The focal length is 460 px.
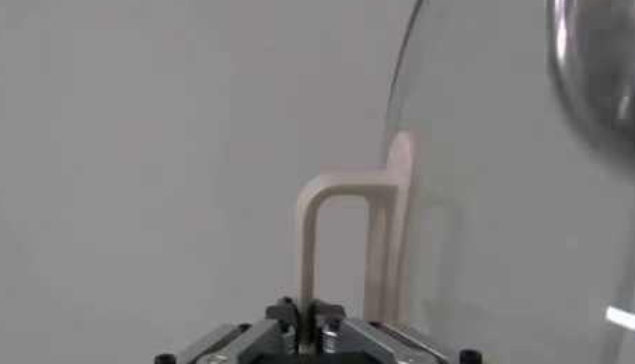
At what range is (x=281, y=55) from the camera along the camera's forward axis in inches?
18.56

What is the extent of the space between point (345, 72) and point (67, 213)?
0.331m

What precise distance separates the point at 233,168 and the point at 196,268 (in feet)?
0.377

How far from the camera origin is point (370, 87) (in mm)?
479

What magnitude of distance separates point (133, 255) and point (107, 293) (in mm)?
53

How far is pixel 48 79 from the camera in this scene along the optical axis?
1.526 feet

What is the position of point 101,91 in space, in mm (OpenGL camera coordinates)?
(-226, 94, -467)

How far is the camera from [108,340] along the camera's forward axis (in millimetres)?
488

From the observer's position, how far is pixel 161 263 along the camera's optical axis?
0.483 m

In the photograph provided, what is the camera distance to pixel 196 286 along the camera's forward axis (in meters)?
0.487

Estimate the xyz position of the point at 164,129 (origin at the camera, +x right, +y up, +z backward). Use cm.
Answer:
(-16.0, 5.5, -47.1)

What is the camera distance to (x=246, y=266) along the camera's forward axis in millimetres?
488

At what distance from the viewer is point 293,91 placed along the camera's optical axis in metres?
0.475

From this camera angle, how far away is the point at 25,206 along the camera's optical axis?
474 millimetres

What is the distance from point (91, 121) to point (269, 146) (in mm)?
190

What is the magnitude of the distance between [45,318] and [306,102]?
374mm

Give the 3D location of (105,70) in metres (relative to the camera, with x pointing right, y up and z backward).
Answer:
(-0.220, 0.116, -0.465)

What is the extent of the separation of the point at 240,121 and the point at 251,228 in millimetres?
114
